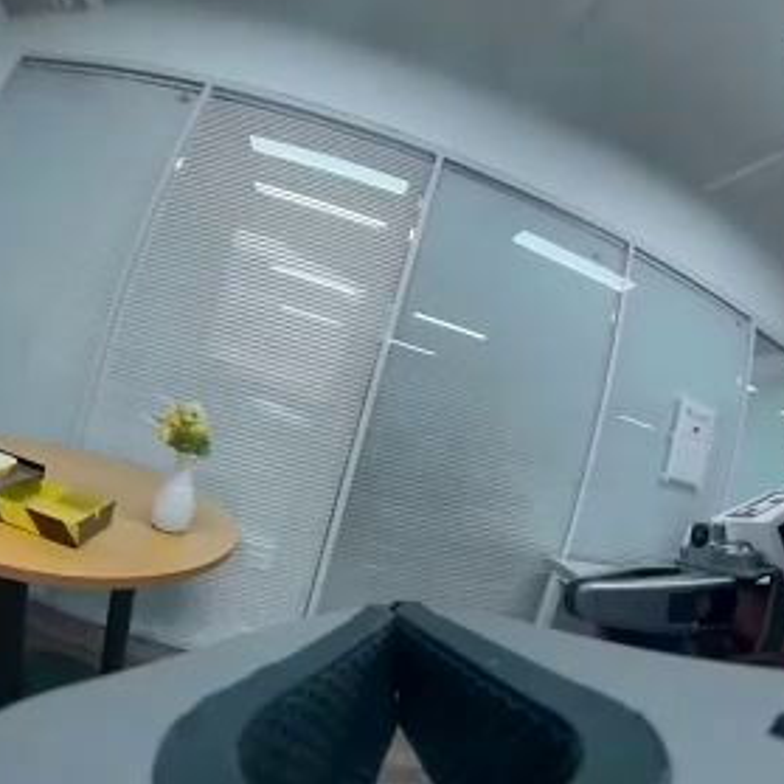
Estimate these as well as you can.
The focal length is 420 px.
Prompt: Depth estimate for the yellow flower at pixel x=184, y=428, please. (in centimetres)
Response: 97.8

